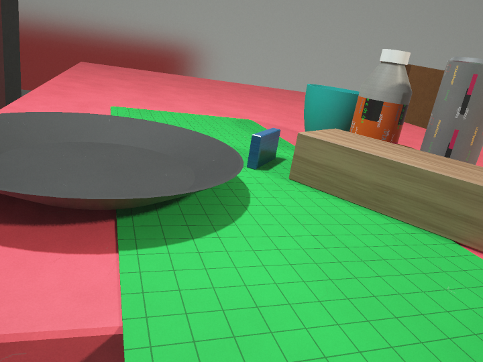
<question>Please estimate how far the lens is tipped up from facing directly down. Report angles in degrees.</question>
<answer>72°</answer>
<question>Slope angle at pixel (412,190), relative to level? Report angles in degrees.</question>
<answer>90°</answer>
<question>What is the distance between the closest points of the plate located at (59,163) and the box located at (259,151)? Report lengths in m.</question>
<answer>0.032 meters</answer>
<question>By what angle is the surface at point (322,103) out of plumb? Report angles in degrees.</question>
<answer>4°</answer>
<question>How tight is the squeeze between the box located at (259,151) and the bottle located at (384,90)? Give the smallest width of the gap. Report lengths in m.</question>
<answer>0.094 meters</answer>
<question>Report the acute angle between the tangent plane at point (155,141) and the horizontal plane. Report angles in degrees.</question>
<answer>30°</answer>
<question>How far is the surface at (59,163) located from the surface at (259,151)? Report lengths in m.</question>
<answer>0.174 meters</answer>
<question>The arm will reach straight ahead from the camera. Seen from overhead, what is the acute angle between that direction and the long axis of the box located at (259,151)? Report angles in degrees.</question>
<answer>21°</answer>
